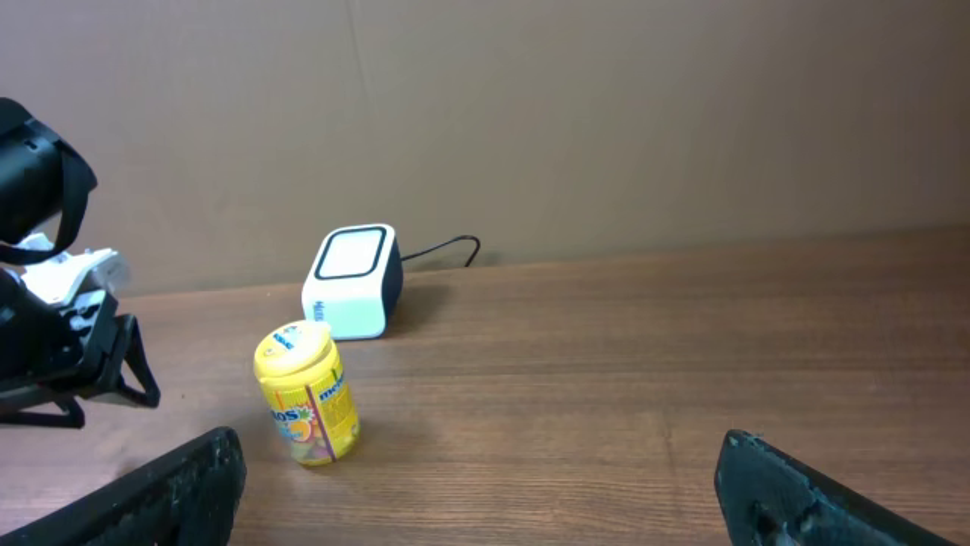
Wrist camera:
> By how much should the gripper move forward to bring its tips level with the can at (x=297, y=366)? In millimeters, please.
To be level with the can at (x=297, y=366), the gripper must still advance 198 millimeters.
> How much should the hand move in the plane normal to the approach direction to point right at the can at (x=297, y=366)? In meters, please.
To line the gripper up with the can at (x=297, y=366) in its own frame, it should move 0.123 meters left and 0.122 meters down.
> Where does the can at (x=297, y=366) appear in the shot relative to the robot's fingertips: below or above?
In the shot, the can at (x=297, y=366) is above the robot's fingertips.
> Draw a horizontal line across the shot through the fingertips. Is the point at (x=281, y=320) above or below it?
In the shot, the point at (x=281, y=320) is above the fingertips.
